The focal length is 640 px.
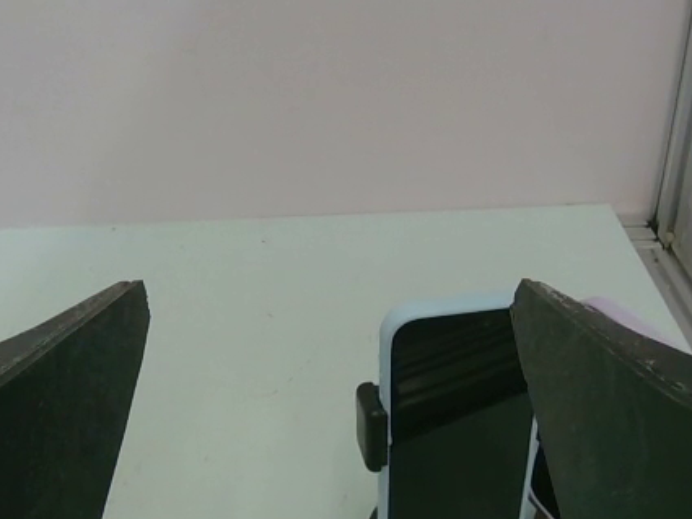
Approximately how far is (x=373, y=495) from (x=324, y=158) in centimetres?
42.1

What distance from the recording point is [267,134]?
764 mm

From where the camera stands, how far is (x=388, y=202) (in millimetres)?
807

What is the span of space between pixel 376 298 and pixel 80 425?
569mm

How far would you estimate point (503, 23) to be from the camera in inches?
26.38

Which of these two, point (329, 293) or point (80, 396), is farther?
point (329, 293)

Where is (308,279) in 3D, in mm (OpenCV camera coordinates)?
(-43, 20, 712)

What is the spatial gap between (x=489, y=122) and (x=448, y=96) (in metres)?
0.058

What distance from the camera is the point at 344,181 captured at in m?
0.794

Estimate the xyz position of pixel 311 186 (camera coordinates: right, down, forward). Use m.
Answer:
(-0.044, -0.094, 0.802)

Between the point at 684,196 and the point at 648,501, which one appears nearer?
the point at 648,501

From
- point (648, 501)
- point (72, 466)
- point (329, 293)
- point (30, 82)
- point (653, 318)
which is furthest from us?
point (30, 82)

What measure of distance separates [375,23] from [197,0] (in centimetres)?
19.5

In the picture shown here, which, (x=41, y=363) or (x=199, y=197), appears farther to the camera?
(x=199, y=197)

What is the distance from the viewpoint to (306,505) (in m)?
0.482

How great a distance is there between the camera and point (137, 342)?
0.146 meters

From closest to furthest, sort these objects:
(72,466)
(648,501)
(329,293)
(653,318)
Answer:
(648,501), (72,466), (653,318), (329,293)

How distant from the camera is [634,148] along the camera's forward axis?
2.434 ft

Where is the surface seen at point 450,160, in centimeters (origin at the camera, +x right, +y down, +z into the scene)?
(12.4, -12.1, 76.7)

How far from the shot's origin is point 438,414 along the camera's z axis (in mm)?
281

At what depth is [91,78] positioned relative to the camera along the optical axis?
73.8 centimetres

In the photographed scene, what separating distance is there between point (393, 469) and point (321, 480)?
0.224m

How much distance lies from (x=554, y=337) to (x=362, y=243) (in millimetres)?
641
